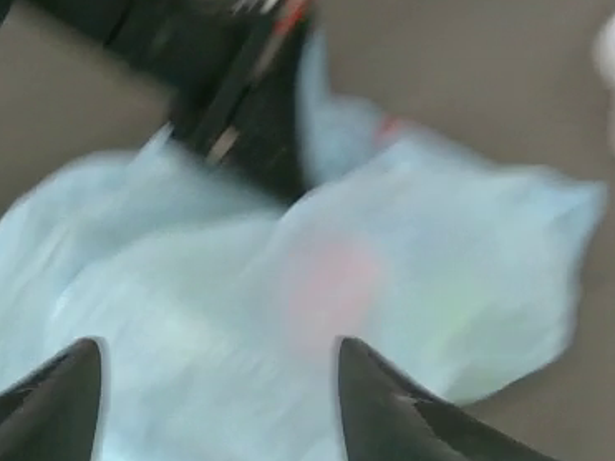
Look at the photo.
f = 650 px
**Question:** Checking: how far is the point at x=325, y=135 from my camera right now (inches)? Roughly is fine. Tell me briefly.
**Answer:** The point at x=325, y=135 sits 18 in from the camera.

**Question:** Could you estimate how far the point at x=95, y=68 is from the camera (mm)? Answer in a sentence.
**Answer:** Relative to the camera, the point at x=95, y=68 sits at a depth of 543 mm.

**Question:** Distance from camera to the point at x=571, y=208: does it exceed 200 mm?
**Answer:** yes

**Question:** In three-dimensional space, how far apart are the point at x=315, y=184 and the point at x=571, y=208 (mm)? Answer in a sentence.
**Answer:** The segment joining the point at x=315, y=184 and the point at x=571, y=208 has a length of 151 mm.

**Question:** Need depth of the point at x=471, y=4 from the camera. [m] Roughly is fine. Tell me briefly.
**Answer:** The depth of the point at x=471, y=4 is 0.55 m.

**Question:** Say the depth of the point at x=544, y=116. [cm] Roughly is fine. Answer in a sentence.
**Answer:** Seen from the camera, the point at x=544, y=116 lies at a depth of 50 cm.

